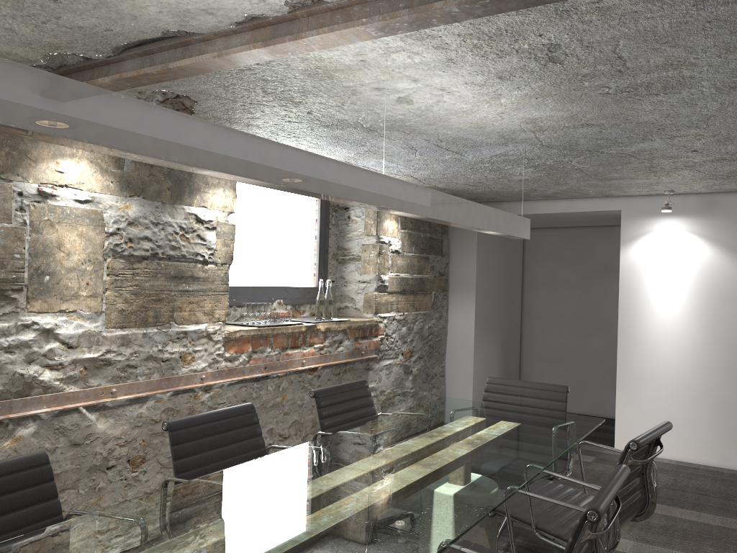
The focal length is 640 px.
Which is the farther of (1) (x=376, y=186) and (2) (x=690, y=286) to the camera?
(2) (x=690, y=286)

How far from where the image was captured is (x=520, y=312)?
721 centimetres

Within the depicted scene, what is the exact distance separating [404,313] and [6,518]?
395 cm

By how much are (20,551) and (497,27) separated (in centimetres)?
190

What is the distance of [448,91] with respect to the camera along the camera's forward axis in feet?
8.42

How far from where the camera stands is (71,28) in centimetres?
202

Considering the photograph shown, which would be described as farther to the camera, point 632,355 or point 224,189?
point 632,355

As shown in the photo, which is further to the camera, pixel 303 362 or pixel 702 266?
pixel 702 266

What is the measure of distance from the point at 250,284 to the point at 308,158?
107 inches

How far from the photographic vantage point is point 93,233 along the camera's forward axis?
2.94 m

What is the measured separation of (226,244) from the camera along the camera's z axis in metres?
3.64

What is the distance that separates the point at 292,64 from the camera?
2299 millimetres

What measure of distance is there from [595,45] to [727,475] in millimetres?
4029

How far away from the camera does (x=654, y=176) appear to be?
14.4 feet

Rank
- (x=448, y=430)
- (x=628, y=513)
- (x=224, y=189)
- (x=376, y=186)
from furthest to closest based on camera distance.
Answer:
(x=224, y=189), (x=448, y=430), (x=628, y=513), (x=376, y=186)

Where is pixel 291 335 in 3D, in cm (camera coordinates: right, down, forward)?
(-50, 38, 416)

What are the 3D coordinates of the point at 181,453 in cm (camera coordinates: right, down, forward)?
(-69, 65, 235)

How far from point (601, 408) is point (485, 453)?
4727 mm

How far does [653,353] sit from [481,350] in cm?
159

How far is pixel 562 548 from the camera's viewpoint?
2.38m

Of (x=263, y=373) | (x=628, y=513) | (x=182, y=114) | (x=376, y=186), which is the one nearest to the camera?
(x=182, y=114)

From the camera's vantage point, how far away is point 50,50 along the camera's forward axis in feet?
7.31

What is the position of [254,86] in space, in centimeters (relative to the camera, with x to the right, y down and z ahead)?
(-46, -77, 259)
